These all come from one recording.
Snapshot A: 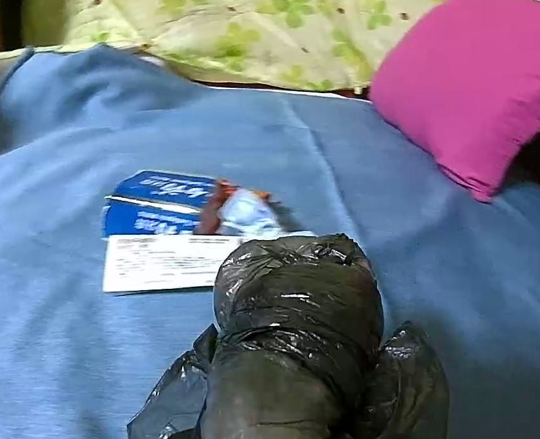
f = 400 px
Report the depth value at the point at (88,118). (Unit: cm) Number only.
53.0
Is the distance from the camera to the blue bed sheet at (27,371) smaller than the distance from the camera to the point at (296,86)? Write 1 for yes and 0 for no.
1
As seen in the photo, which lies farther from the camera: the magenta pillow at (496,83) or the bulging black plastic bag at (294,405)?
magenta pillow
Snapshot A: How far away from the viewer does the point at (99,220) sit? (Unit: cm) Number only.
34.4
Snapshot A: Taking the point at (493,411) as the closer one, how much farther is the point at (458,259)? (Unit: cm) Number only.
13.9
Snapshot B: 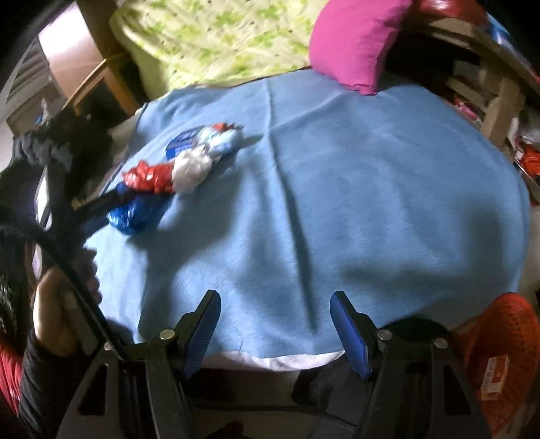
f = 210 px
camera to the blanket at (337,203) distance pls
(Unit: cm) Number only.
21.5
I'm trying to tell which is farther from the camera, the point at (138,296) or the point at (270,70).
point at (270,70)
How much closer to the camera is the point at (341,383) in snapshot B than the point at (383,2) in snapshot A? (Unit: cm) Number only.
66.8
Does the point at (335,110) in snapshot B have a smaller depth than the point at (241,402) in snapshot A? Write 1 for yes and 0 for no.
0
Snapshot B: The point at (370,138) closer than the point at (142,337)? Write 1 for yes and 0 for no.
0
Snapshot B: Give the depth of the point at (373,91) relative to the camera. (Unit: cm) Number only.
34.3
